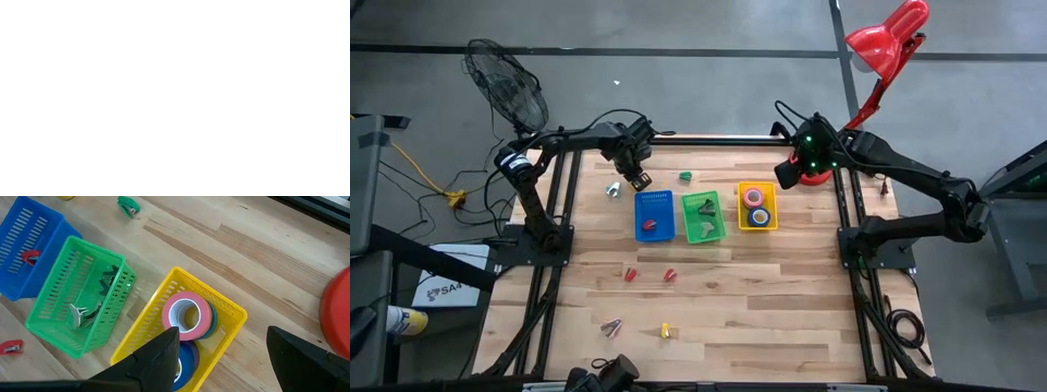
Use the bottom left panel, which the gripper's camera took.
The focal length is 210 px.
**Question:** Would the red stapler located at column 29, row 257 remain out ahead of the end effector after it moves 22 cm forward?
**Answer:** yes

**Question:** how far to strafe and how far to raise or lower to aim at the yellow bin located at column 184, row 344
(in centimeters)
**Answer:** For the TCP to aim directly at the yellow bin located at column 184, row 344, the required in-plane correction is 3.9 cm left and 9.1 cm down.

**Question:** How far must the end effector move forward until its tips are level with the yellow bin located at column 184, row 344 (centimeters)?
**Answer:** Looking down the gripper's axis, the fingertips are behind the yellow bin located at column 184, row 344 by 13.2 cm.

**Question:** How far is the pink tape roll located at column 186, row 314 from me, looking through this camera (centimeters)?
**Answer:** The camera's distance to the pink tape roll located at column 186, row 314 comes out to 30.7 cm.

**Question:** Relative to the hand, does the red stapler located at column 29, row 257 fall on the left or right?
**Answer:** Relative to the end effector, the red stapler located at column 29, row 257 falls on the left.

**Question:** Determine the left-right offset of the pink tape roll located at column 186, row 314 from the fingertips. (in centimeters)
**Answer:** The off-center distance of the pink tape roll located at column 186, row 314 from the gripper centerline is 4.0 cm left.

